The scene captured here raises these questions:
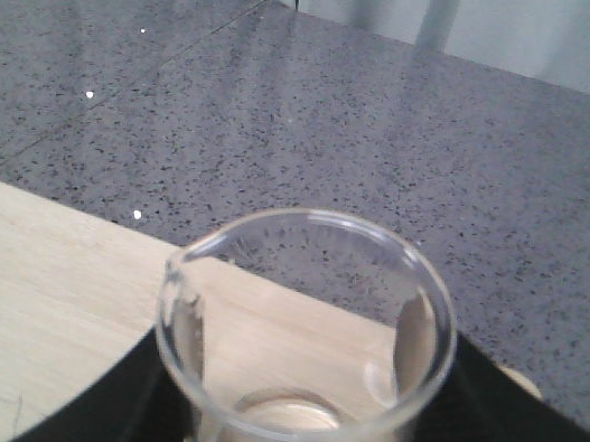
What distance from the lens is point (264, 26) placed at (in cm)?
42.1

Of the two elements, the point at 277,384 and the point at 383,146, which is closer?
the point at 277,384

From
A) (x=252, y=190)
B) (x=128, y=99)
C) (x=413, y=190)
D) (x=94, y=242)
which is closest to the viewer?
(x=94, y=242)

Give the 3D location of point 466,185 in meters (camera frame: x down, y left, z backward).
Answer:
(-0.019, -0.089, -0.283)

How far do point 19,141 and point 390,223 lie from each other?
6.66 inches

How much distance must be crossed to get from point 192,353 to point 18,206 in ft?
0.376

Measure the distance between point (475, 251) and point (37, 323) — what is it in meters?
0.173

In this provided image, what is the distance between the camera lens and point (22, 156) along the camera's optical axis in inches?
9.39

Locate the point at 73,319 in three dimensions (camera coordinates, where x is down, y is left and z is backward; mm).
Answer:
(27, 61, -154)

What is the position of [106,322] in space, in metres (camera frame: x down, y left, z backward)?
(0.028, 0.052, -0.155)

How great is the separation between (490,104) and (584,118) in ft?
0.232

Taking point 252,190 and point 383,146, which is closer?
point 252,190

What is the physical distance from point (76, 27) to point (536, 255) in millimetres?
309

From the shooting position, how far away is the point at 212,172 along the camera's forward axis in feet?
0.832

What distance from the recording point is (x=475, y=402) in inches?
3.07

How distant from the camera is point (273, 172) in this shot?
262mm

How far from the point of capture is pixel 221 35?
391 mm

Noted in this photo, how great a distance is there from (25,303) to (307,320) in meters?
0.079

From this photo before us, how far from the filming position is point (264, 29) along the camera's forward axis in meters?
0.417

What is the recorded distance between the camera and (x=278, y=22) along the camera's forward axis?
1.423 ft

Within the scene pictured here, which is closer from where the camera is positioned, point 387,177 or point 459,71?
point 387,177

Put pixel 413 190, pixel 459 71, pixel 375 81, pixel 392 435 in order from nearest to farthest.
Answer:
pixel 392 435 → pixel 413 190 → pixel 375 81 → pixel 459 71

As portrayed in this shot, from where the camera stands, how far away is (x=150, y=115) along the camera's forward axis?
11.19 inches
